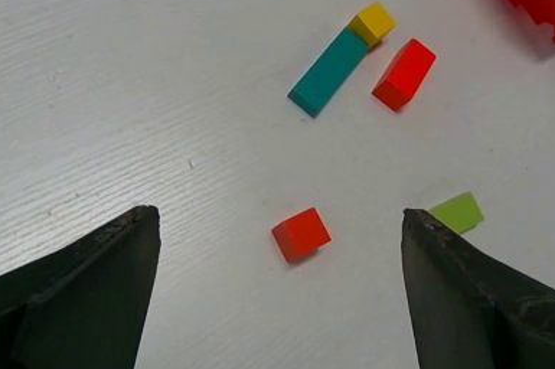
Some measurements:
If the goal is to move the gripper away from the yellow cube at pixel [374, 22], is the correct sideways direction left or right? left
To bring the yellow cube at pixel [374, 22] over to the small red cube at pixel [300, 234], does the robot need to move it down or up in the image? down
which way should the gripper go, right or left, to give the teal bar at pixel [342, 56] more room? left
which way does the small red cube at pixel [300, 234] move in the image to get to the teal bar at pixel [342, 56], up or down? up
